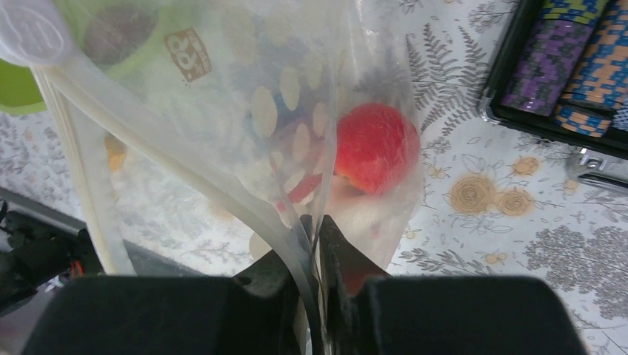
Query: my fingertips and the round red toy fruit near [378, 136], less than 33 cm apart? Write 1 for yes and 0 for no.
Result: 1
